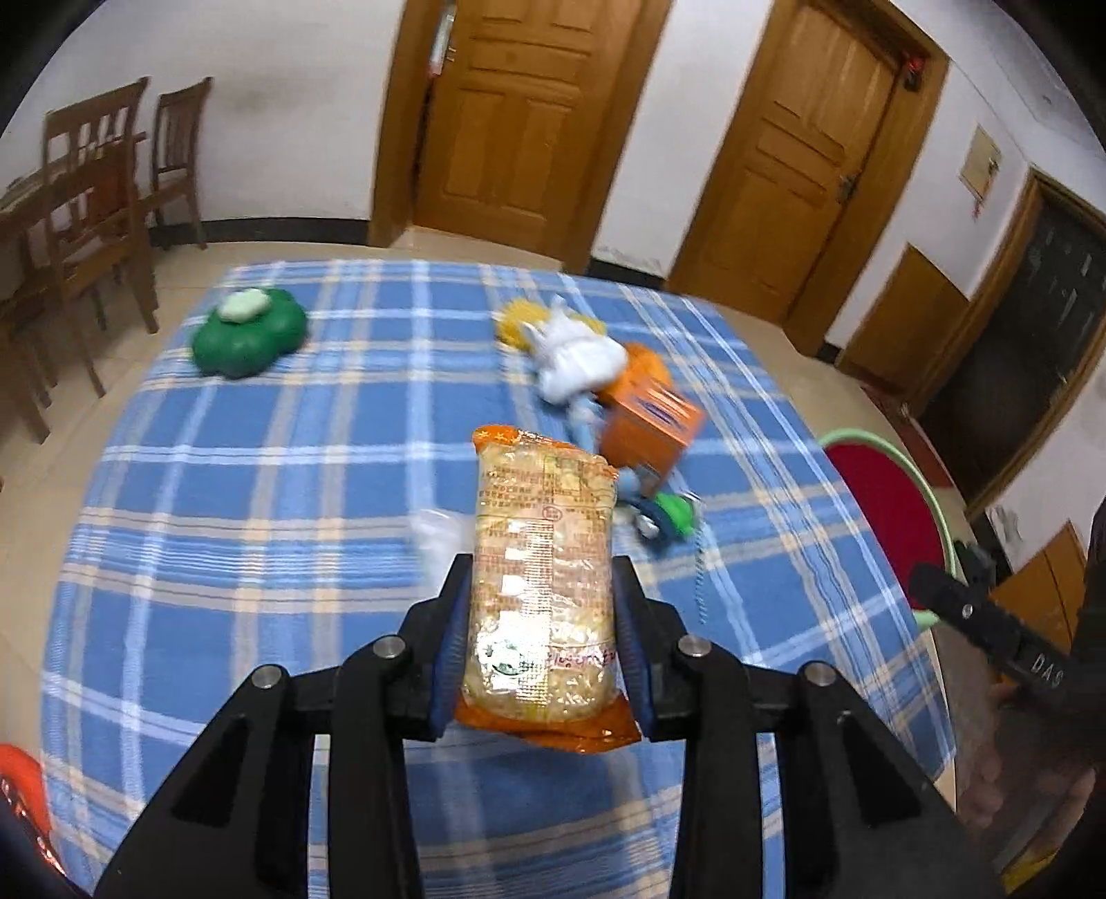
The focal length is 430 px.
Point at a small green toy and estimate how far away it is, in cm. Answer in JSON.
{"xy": [255, 326], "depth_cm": 22.9}
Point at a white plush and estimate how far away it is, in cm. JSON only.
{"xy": [574, 360], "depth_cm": 25.9}
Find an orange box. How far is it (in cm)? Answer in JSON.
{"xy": [650, 429], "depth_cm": 21.4}
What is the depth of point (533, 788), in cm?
12.8
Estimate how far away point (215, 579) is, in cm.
14.7
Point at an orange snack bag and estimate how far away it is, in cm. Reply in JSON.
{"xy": [539, 666], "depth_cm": 9.0}
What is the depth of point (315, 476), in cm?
20.0
